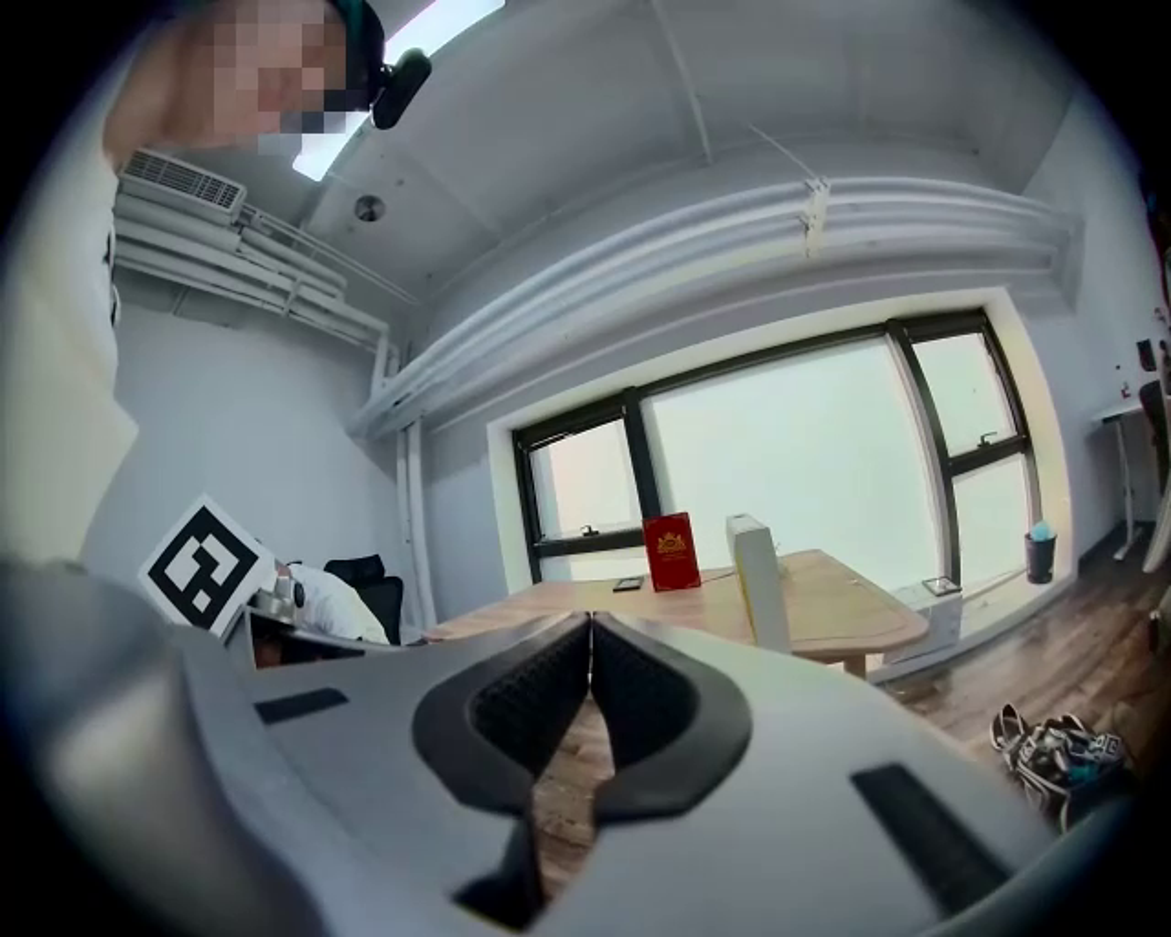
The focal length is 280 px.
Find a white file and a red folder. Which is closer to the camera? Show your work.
White file: pixel (758, 582), depth ≈ 40.3 cm
Red folder: pixel (674, 553), depth ≈ 95.4 cm
Comparison: 40.3 < 95.4
Closer to the camera: white file
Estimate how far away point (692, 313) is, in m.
1.296
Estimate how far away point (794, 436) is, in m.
1.327
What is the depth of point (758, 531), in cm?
41.3
